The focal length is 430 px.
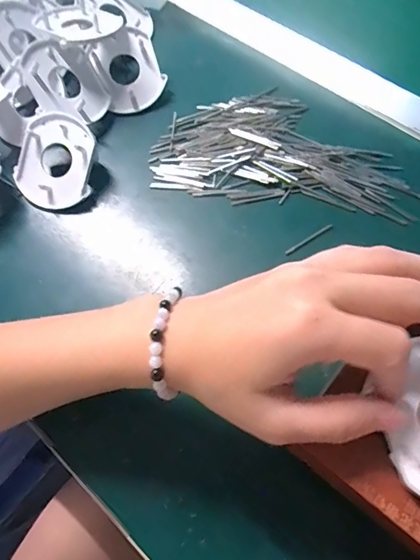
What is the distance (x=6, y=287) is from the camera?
0.31 m

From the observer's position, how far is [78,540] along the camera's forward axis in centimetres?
42.0

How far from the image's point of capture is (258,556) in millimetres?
233

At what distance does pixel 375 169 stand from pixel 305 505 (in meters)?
0.24

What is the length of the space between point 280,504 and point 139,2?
0.44 meters

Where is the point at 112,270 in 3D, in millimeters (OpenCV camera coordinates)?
(-69, -7, 303)

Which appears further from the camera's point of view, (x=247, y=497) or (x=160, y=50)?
(x=160, y=50)

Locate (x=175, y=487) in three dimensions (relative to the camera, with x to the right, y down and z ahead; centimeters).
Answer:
(-2.0, 11.6, 24.1)

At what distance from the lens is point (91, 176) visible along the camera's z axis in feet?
1.12

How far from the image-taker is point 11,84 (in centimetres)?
36.0

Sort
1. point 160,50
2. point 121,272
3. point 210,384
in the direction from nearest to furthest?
1. point 210,384
2. point 121,272
3. point 160,50

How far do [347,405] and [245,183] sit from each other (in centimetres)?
20.8

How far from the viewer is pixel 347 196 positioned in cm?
32.4

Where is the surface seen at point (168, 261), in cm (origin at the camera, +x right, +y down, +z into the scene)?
(-2.9, -1.3, 30.6)

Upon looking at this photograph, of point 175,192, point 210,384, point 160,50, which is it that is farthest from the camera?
point 160,50

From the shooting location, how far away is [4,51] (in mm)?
370

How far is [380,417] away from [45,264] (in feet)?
0.78

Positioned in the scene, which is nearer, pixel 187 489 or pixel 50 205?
pixel 187 489

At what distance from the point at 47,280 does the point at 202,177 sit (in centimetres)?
13.8

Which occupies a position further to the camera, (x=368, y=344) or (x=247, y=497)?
(x=247, y=497)

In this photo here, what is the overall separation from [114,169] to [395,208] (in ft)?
0.72

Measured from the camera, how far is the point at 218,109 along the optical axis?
1.194 feet

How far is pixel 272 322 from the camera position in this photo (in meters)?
0.16
